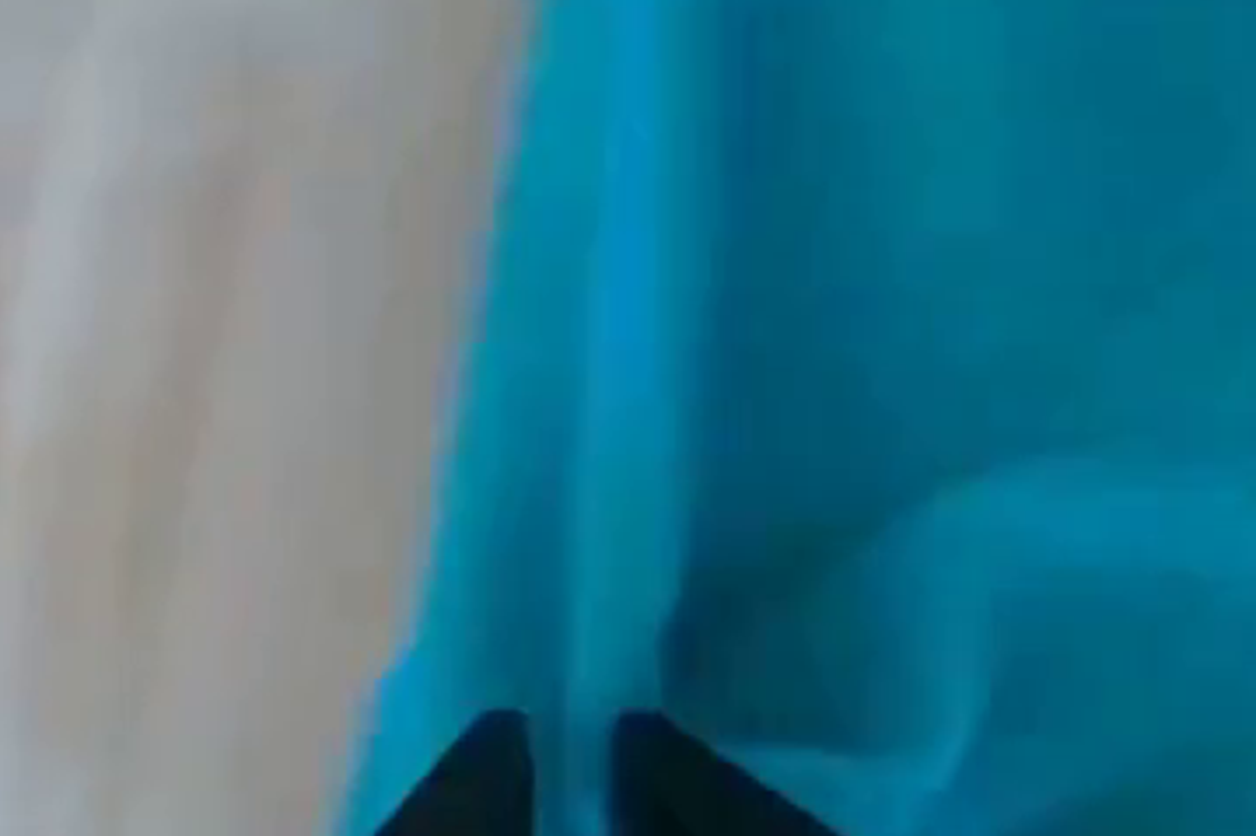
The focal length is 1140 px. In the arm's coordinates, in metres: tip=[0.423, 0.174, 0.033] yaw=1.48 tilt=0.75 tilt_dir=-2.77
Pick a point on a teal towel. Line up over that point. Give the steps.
Teal towel: pixel (600, 652)
Spot straight below the gripper: (674, 811)
Offset right in the picture ≈ -0.007 m
Offset up in the picture ≈ 0.018 m
Picture right, in the arm's axes = (cos(yaw), sin(yaw)) = (cos(1.48), sin(1.48)) = (0.091, 0.996)
Picture up, in the arm's axes = (-sin(yaw), cos(yaw)) = (-0.996, 0.091)
Move = offset right · picture right + offset up · picture up = -0.007 · (0.091, 0.996) + 0.018 · (-0.996, 0.091) = (-0.019, -0.005) m
New position = tip + move = (0.423, 0.174) + (-0.019, -0.005) = (0.404, 0.169) m
Length of the move = √((-0.019)² + (-0.005)²) = 0.01965 m
Lined up before moving (within 0.02 m)? 0.01965 < 0.02, so yes
